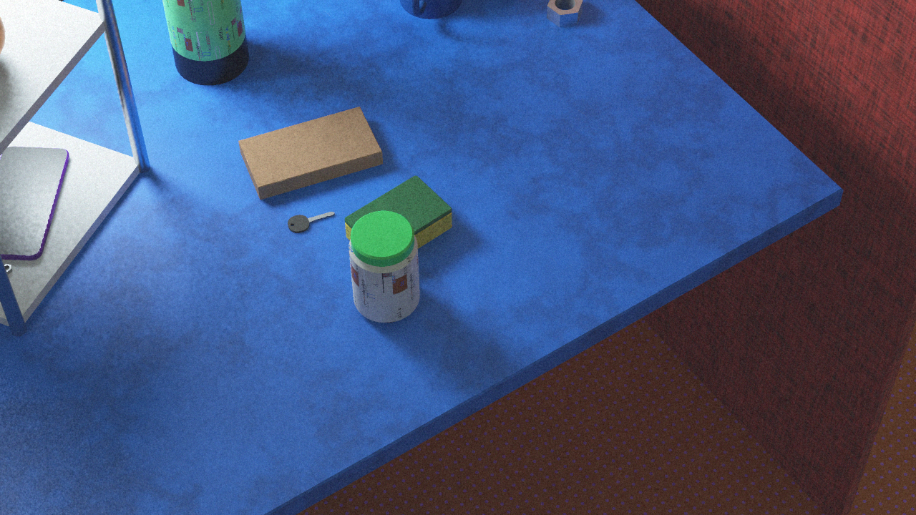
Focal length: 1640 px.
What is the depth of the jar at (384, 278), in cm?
177.4
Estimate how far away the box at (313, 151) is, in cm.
184.2
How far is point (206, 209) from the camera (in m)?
1.810
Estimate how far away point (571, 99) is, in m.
1.912
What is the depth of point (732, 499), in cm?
263.1
